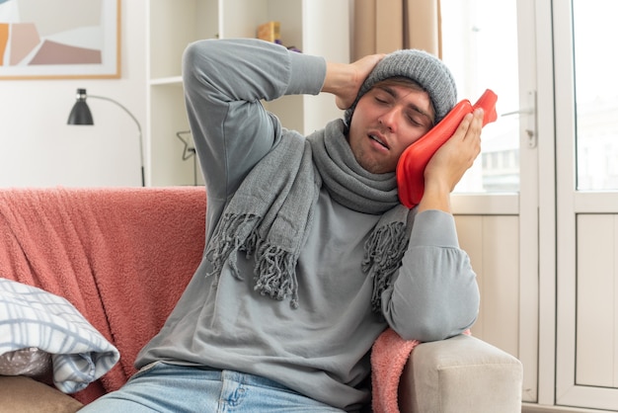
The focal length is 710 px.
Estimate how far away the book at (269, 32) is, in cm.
271.1
